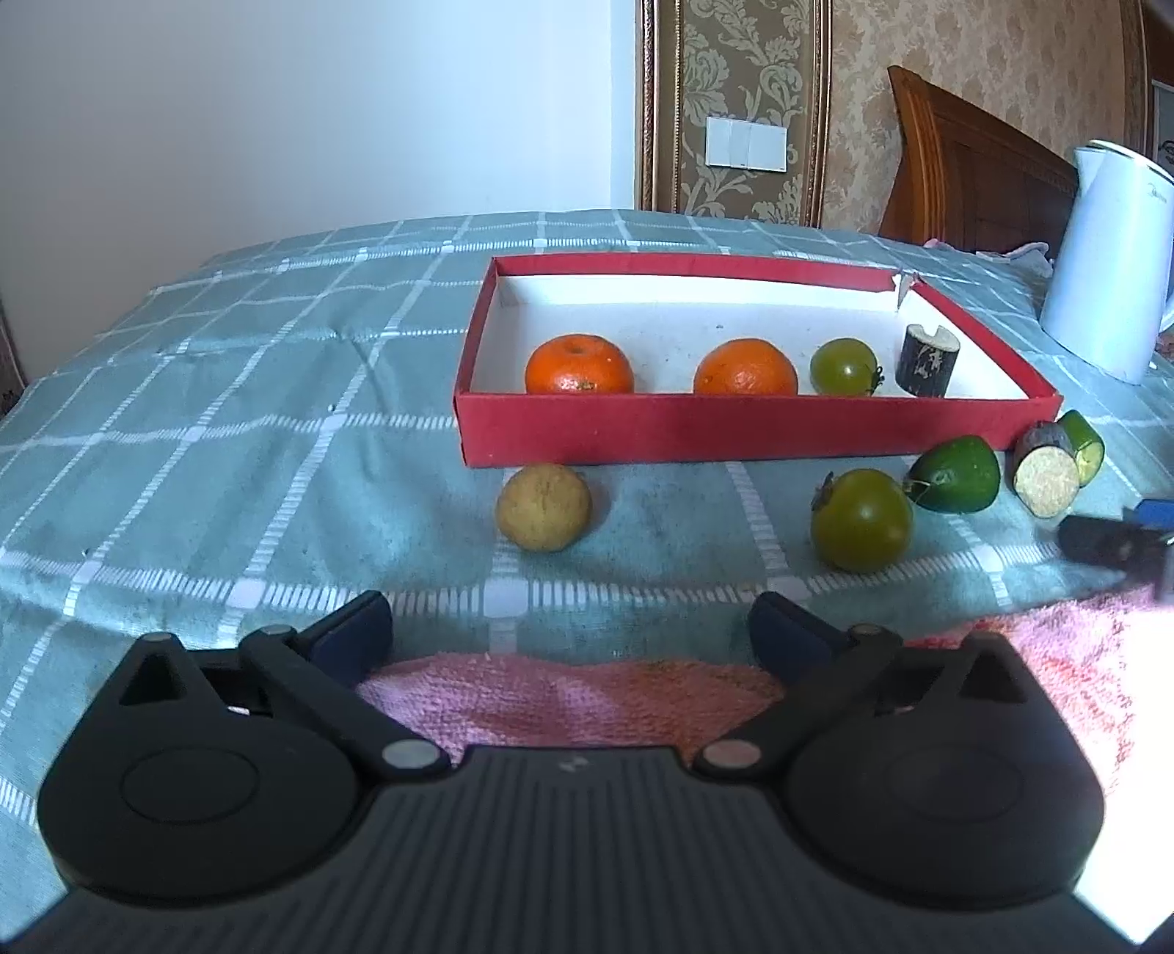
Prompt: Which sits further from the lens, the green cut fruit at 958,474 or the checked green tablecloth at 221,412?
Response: Looks like the checked green tablecloth.

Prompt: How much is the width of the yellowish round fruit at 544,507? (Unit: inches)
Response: 1.2in

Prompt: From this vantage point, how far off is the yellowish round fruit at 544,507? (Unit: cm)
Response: It's 16.5cm away.

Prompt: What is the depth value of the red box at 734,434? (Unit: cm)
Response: That's 20.8cm.

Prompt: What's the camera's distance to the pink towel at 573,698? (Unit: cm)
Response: The depth is 11.6cm.

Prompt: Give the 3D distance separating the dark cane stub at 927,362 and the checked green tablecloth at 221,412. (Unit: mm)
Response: Somewhere around 388mm.

